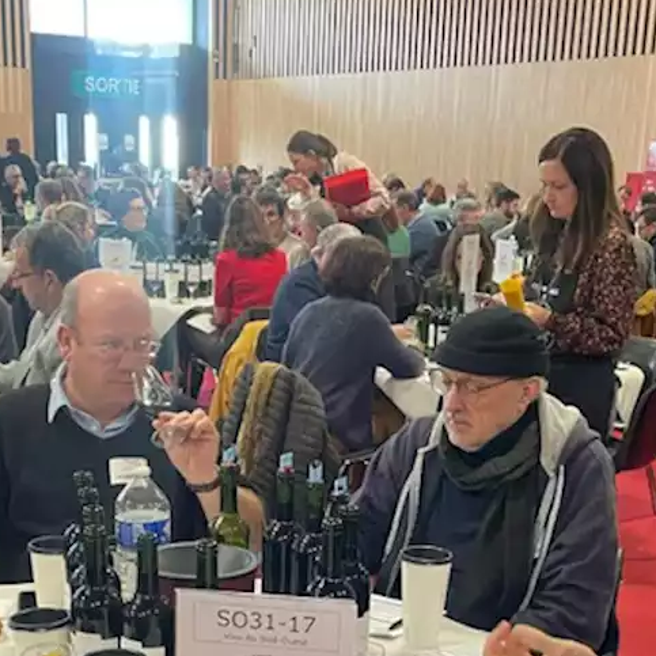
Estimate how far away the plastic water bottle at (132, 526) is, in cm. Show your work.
Edges: (122, 457), (131, 600)
Physical span ≈ 25.8 cm
Span in pixels = √((131 − 122)² + (600 − 457)²) = 143 px
Focal length ≈ 1170 px
Depth = focal length × physical span / span in pixels = 1170 × 25.8 / 143 = 211.1 cm
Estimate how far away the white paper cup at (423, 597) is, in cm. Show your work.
Edges: (425, 545), (425, 648)
Physical span ≈ 18.4 cm
Span in pixels = 648 − 545 = 103 px
Depth = focal length × physical span / span in pixels = 1170 × 18.4 / 103 = 209.0 cm
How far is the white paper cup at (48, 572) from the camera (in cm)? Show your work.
Edges: (46, 535), (54, 608)
Physical span ≈ 12.7 cm
Span in pixels = √((54 − 46)² + (608 − 535)²) = 73 px
Depth = focal length × physical span / span in pixels = 1170 × 12.7 / 73 = 203.5 cm
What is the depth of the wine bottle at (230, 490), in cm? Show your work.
Edges: (227, 448), (235, 546)
Physical span ≈ 17.7 cm
Span in pixels = √((235 − 227)² + (546 − 448)²) = 98 px
Depth = focal length × physical span / span in pixels = 1170 × 17.7 / 98 = 211.3 cm
